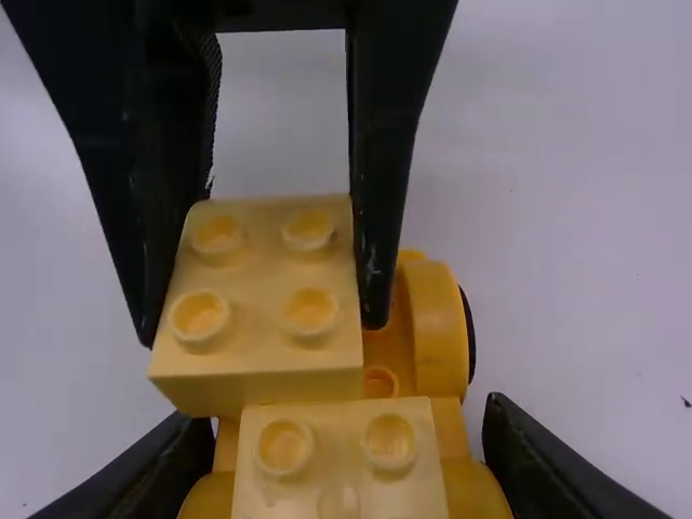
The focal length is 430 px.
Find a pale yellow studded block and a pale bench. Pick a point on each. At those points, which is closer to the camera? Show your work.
Pale yellow studded block: at (340, 466), depth ≈ 6.4 cm
Pale bench: at (585, 270), depth ≈ 13.8 cm
Comparison: 6.4 < 13.8
Answer: pale yellow studded block
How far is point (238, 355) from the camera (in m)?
0.064
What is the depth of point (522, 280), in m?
0.136
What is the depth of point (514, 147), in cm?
17.7
